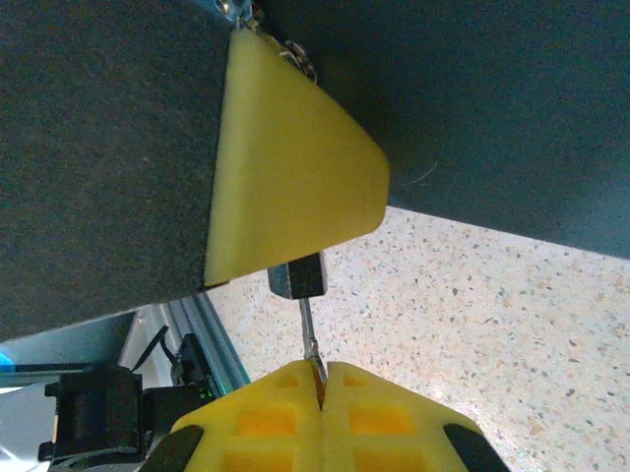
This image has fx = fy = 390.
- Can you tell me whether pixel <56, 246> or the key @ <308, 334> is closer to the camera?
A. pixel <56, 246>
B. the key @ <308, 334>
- A
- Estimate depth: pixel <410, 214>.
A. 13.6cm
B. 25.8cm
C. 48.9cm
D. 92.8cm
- B
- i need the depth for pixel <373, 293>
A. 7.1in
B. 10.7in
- B
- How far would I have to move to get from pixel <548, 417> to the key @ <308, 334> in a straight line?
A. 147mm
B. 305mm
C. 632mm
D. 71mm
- A
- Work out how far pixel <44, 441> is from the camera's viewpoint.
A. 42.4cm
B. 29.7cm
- B
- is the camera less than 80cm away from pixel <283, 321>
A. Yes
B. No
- A
